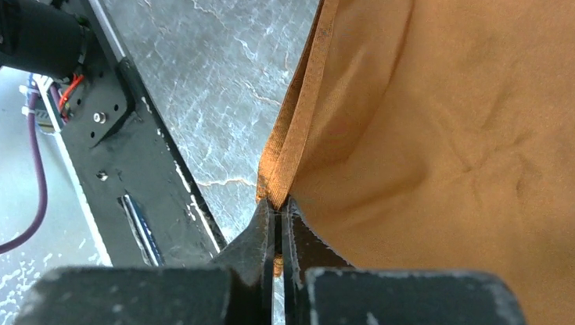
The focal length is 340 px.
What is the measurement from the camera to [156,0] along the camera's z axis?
0.29 m

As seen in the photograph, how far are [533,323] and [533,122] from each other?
0.316ft

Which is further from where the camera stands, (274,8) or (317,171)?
(274,8)

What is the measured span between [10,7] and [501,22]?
1.123 ft

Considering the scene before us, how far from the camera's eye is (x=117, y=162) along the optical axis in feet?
1.00

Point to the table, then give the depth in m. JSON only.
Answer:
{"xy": [212, 73], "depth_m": 0.263}

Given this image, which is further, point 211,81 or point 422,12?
point 211,81

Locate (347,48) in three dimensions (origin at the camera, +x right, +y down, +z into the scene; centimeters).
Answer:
(3.3, -6.3, 18.8)

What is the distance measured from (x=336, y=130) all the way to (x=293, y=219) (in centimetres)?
9.2

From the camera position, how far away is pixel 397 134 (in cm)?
19.0

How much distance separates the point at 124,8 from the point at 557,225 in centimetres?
36.2

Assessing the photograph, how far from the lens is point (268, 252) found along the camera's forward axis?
0.09 metres

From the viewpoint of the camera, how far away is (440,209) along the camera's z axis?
17.9 cm

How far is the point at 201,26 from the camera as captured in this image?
270 mm

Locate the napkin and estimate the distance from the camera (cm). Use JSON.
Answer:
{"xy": [462, 135], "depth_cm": 17.7}

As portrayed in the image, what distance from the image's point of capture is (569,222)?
0.15 m

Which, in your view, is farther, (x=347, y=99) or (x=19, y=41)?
(x=19, y=41)

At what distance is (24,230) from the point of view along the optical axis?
37.5 centimetres

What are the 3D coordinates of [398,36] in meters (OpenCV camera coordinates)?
(0.062, -0.070, 0.189)
